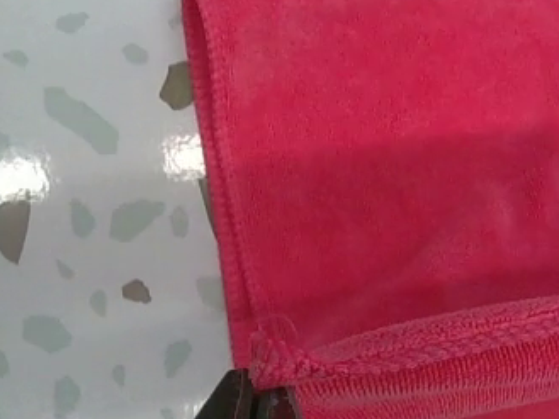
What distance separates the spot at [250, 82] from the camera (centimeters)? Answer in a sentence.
The spot at [250, 82] sits 25.3 cm from the camera.

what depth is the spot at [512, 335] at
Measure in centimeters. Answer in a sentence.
Relative to the camera, the spot at [512, 335] sits at a depth of 15.4 cm.

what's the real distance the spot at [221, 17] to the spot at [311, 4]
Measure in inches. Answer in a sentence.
Measured point to point, the spot at [221, 17] and the spot at [311, 4] are 1.4 in apart.

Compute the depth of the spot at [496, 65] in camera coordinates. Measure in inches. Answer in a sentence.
Relative to the camera, the spot at [496, 65] sits at a depth of 10.7 in.

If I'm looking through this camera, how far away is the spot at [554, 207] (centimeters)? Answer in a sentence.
From the viewpoint of this photo, the spot at [554, 207] is 27.6 cm away.

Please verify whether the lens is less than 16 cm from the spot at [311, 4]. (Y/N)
N

